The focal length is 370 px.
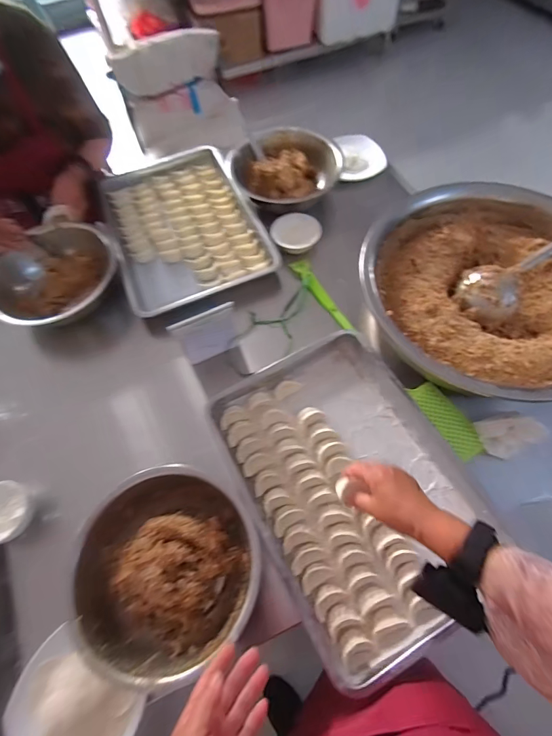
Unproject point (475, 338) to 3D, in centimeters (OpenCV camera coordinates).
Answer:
(34.7, -5.2, 64.3)

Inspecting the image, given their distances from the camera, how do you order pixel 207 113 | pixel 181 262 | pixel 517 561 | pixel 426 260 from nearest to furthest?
1. pixel 517 561
2. pixel 426 260
3. pixel 181 262
4. pixel 207 113

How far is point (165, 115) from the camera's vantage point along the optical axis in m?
1.316

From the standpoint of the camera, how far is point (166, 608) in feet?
1.813

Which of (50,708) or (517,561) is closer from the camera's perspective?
(517,561)

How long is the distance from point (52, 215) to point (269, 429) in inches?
28.88

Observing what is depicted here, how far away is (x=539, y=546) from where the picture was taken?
2.141 meters

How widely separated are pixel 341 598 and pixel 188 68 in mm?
1591

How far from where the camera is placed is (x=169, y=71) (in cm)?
124.7

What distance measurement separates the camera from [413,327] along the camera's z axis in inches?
26.22

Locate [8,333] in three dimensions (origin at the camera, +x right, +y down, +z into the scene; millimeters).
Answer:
(-641, -82, 886)

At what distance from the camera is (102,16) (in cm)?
185.3

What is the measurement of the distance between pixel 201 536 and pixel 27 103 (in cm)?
105.5

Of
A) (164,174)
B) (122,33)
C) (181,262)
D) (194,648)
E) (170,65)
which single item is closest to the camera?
(194,648)

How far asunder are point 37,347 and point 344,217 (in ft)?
2.836

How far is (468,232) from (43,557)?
1.036 m

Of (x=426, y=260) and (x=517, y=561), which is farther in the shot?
(x=426, y=260)

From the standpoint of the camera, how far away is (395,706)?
1.573 ft

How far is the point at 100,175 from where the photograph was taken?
1.000m

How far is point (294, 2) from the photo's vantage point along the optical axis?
6.968 ft

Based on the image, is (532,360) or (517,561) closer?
(517,561)

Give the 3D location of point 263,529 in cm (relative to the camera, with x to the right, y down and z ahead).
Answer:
(-1.9, 25.4, 58.4)

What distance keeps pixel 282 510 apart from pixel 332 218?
0.812 meters
